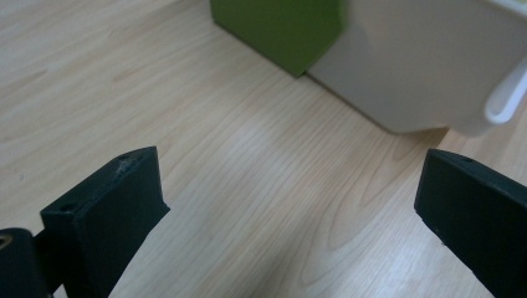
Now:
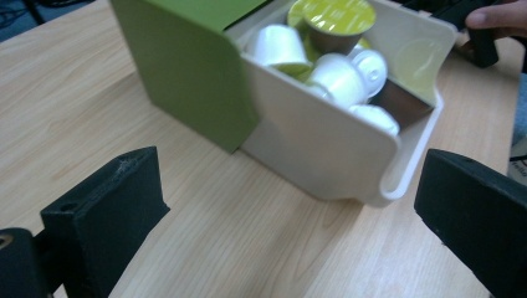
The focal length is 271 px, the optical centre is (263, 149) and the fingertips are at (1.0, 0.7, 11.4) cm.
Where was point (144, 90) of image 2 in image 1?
[209, 7]
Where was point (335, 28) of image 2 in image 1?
out of view
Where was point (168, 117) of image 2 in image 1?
[230, 37]
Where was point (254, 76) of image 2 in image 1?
out of view
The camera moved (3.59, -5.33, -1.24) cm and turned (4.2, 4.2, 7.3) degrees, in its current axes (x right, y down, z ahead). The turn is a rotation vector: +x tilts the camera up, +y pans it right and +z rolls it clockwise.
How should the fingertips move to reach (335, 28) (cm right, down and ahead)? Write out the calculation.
Same point in image 1: out of view, so can't triangulate
Depth by eye ≈ 19.1 cm
Right of the camera = (x − centre x) × depth / focal length = (335 − 263) × 19.1 / 271 = 5.1 cm
Down from the camera = (y − centre y) × depth / focal length = (28 − 149) × 19.1 / 271 = -8.5 cm
From the fingertips = (right, down, depth) − fingertips = (5.1, -8.5, 19.1) − (1.0, 0.7, 11.4) = (4.1, -9.2, 7.7) cm
Between the fingers? no
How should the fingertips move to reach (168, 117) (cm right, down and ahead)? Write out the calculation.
Same point in image 1: (230, 37)
Lens distortion: small
Corrected for the turn = (230, 37) rotated by (-4.2, -4.2, -7.3) degrees = (198, 64)
Shift in y = 64 − 117 = -53 px
Pixels from centre = 64 − 149 = -85 px
Depth = (focal length × move down − pixels from centre × move ahead) / shift = (271 × (-5.33) − (-85) × (-1.24)) / (-53) = (-1444.43 − 105.4) / (-53) = -1549.83 / (-53) = 29.2 cm
Right of the camera = (x − centre x) × depth / focal length = (168 − 263) × 29.2 / 271 = -10.2 cm
Down from the camera = (y − centre y) × depth / focal length = (117 − 149) × 29.2 / 271 = -3.4 cm
From the fingertips = (right, down, depth) − fingertips = (-10.2, -3.4, 29.2) − (1.0, 0.7, 11.4) = (-11.2, -4.1, 17.8) cm
Between the fingers? no
